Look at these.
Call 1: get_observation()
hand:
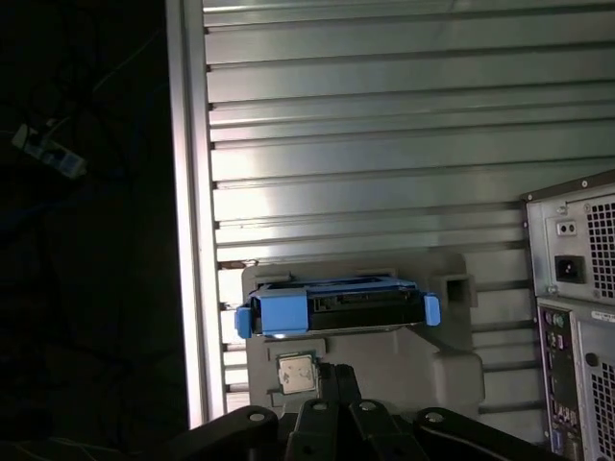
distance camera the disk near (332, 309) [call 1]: 21.8 centimetres
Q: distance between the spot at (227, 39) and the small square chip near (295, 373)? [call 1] 33.5 centimetres
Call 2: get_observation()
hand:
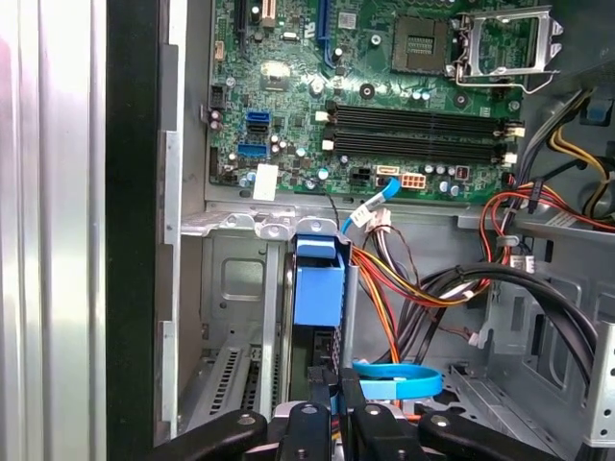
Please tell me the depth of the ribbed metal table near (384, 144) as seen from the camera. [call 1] 38.2 centimetres
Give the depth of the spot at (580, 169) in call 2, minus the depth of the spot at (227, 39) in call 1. -6.7 centimetres
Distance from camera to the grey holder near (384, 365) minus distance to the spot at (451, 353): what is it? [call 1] 13.1 centimetres
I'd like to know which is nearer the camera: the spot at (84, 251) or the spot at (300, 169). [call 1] the spot at (300, 169)
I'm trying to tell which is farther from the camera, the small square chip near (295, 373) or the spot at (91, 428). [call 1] the spot at (91, 428)
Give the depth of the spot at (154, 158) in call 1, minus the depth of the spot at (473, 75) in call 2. 93.0 centimetres
